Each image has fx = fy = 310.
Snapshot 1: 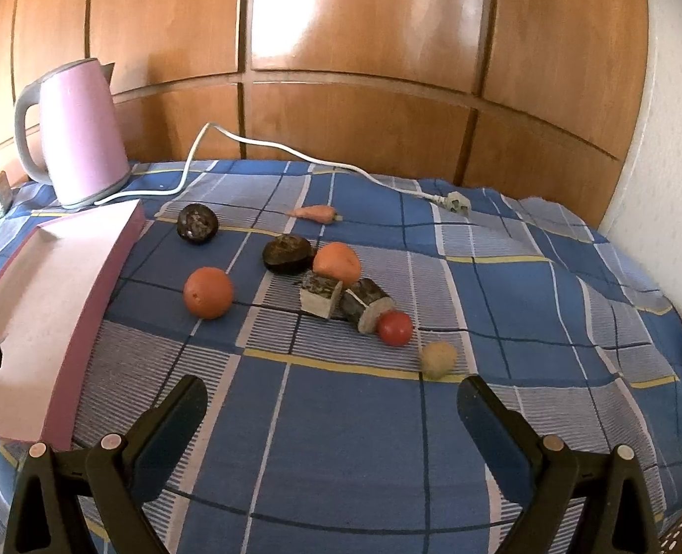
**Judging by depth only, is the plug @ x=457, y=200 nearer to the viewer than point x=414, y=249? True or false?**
false

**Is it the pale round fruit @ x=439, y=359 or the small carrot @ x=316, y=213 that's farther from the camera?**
the small carrot

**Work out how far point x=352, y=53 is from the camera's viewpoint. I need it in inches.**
about 14.8 in

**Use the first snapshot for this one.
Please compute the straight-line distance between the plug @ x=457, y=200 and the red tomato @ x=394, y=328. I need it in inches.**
about 10.2 in

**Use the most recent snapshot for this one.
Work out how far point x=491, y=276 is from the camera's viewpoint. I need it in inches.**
about 11.8 in

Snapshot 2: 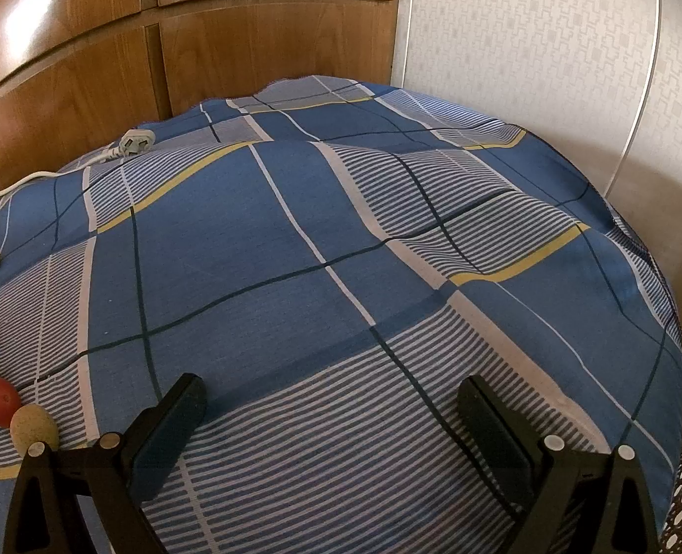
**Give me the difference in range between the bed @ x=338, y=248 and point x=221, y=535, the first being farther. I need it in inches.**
about 3.8 in

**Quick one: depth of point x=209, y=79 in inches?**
about 12.7 in

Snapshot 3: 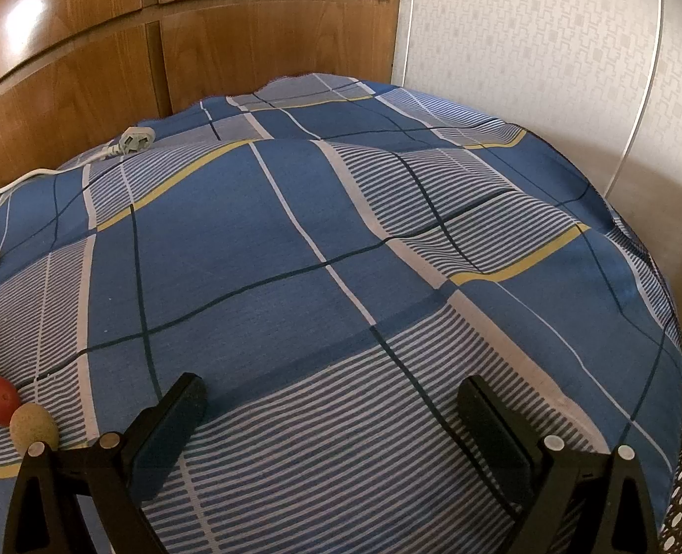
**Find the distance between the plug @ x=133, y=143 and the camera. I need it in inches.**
about 8.7 in

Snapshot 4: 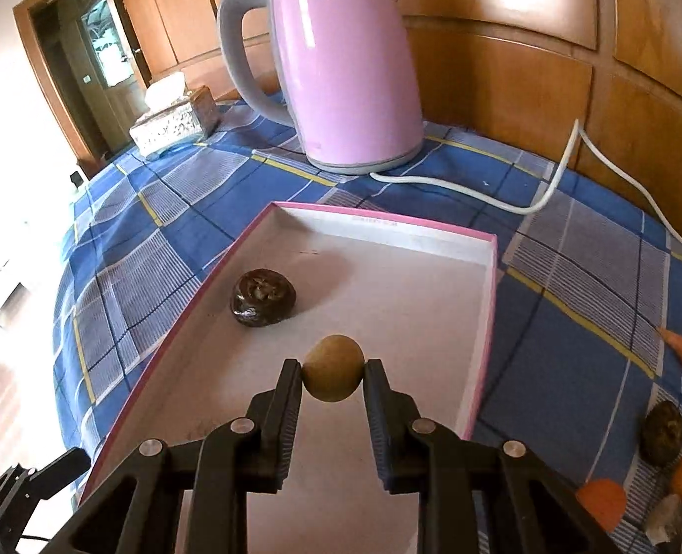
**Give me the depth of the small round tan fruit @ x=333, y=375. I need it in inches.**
about 4.4 in

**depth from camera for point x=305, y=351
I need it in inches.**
about 7.4 in

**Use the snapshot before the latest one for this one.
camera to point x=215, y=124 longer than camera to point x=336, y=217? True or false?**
true

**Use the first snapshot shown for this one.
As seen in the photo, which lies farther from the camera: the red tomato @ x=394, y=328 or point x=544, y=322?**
point x=544, y=322

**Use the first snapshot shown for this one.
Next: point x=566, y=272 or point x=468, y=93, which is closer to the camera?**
point x=566, y=272

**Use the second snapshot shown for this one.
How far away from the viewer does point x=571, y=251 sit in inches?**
about 6.1 in

